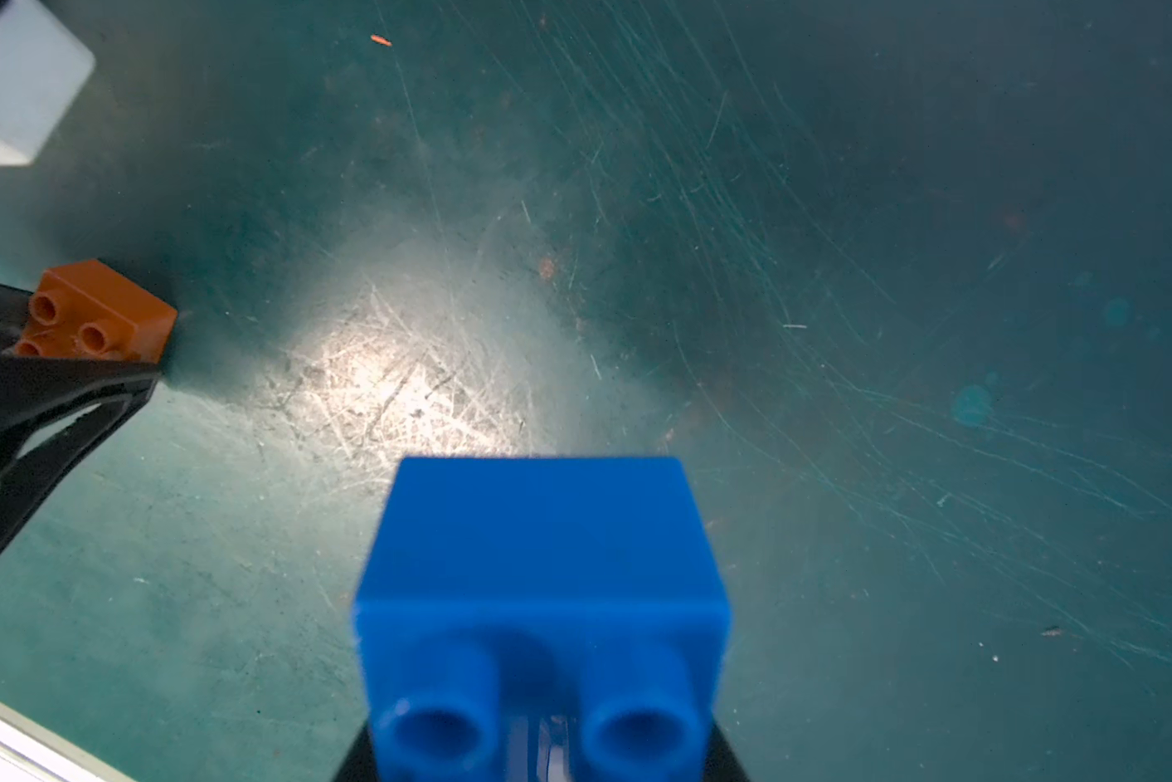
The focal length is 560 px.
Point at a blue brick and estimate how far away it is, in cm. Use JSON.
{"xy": [539, 602], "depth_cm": 6.1}
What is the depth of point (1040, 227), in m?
0.16
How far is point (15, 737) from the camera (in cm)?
25.1
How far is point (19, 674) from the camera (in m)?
0.24
